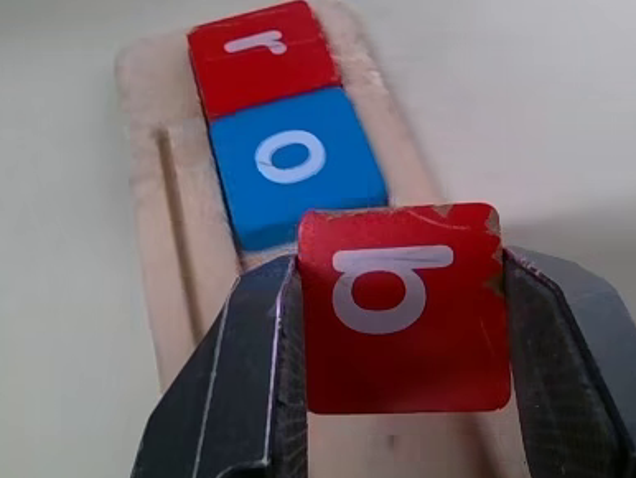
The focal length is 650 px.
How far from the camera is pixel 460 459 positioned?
0.108 meters

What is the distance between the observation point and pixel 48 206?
147mm

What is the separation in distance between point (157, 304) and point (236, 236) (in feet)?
0.068

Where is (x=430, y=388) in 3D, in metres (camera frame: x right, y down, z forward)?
(0.016, 0.022, 0.094)

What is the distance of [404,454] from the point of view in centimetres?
10.9

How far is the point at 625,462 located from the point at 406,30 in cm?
13.4

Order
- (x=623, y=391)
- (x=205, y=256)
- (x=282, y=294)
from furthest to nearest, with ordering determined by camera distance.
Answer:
(x=205, y=256), (x=282, y=294), (x=623, y=391)

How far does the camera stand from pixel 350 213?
100 mm

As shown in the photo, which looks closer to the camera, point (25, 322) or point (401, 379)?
point (401, 379)

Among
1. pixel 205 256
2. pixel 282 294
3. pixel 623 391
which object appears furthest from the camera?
pixel 205 256

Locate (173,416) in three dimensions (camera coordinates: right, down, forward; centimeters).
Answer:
(-1.5, 1.8, 6.5)

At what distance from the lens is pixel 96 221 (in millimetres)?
143

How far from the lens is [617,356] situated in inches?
2.60

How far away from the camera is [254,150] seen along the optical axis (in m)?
0.138

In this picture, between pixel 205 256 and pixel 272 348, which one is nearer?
pixel 272 348

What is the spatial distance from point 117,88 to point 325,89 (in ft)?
0.174

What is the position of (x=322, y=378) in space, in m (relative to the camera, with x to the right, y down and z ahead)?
(0.001, 0.020, 0.095)

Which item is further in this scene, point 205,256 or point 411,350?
point 205,256

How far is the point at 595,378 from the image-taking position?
0.210 feet

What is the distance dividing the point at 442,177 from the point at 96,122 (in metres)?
0.084

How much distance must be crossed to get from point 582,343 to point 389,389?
3.4 centimetres

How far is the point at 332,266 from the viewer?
0.315 ft

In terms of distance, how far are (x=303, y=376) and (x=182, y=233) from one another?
5.6 centimetres
